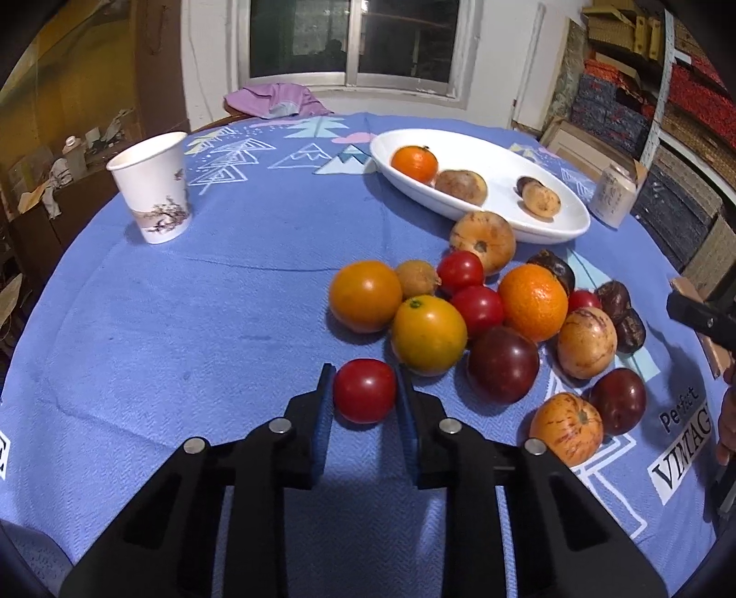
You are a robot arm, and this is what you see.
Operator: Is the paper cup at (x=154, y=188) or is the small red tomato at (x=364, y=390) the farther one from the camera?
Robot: the paper cup
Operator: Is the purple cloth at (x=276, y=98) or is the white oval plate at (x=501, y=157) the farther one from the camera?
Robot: the purple cloth
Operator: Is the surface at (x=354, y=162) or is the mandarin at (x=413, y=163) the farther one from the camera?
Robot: the surface at (x=354, y=162)
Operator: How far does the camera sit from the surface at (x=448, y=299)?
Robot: 17 cm
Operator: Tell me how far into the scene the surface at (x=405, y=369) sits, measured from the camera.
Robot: 12 cm
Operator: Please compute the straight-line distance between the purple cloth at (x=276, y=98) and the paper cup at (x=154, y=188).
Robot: 95 cm
